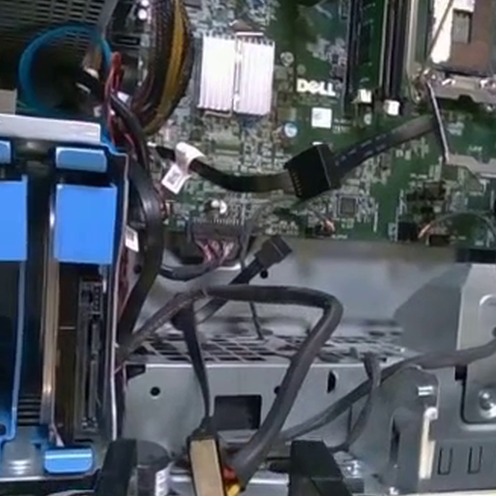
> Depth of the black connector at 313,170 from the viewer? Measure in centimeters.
Approximately 17.4 cm
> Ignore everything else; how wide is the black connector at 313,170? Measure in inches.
Approximately 0.6 in
